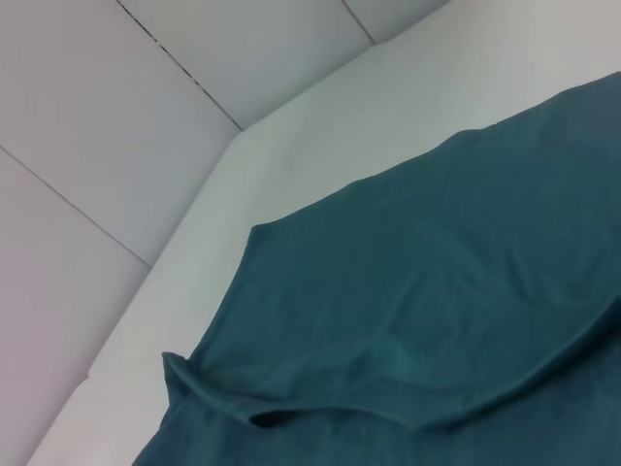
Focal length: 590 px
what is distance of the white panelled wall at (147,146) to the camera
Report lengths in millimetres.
Approx. 1080 millimetres.
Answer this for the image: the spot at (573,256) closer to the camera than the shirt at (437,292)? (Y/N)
Y.
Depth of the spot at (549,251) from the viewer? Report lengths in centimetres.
Approx. 39.8 centimetres.
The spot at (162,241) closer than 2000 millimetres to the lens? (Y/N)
Y.
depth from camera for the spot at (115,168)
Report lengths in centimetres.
Approx. 102.9 centimetres.
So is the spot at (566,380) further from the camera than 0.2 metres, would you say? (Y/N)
Y.
